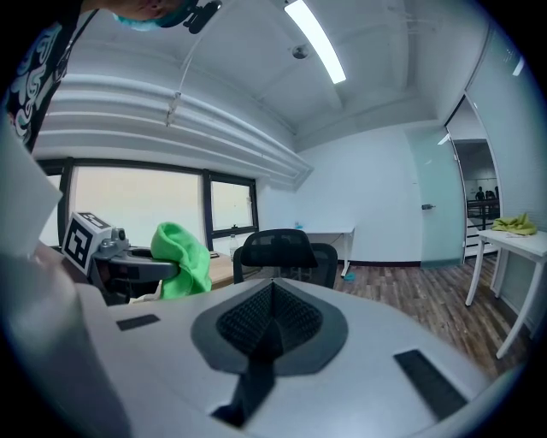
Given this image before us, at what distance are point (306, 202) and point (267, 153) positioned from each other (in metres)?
1.43

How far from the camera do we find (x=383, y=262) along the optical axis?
6.091ft

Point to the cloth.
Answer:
[183, 257]

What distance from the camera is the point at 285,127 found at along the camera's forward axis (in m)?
2.71

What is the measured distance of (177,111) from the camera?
0.68 m

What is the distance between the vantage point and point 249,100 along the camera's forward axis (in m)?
1.87

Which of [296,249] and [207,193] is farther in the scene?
[207,193]

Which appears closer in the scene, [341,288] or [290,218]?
[341,288]

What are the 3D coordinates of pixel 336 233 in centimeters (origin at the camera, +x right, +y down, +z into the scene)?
(98.2, 28.1, 190.4)

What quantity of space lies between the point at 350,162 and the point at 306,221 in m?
1.53

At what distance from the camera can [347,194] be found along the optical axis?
2.27 m

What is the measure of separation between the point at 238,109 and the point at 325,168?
1981mm

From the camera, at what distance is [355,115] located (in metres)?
2.01

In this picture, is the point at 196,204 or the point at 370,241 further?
the point at 370,241

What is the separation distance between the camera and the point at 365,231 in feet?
6.84

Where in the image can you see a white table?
(518,242)

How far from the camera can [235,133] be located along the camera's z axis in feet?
4.04

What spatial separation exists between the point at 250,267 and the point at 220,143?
4.510 ft

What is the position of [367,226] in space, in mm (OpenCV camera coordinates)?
(1725, 201, 2058)
